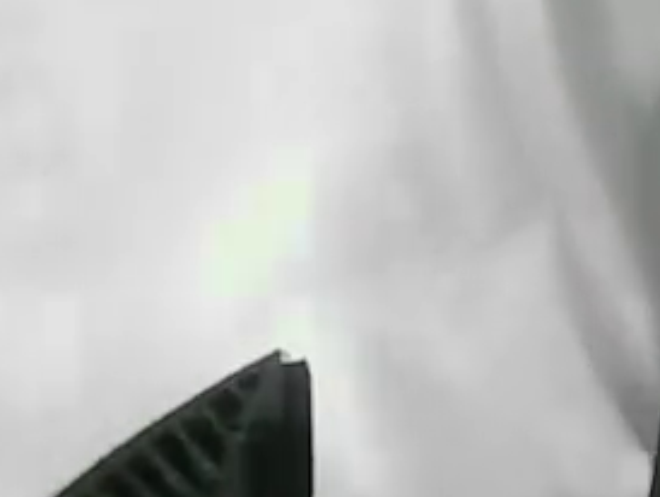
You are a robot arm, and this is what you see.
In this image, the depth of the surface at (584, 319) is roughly 0.14 meters.
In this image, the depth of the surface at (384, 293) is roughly 0.15 meters.
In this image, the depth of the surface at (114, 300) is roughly 0.16 meters.
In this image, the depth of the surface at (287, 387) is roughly 0.13 meters.
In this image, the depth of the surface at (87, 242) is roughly 0.16 meters.
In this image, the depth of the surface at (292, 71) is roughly 0.15 meters.
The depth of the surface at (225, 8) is 0.15 meters.
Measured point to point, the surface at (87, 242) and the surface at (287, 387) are 0.05 meters apart.
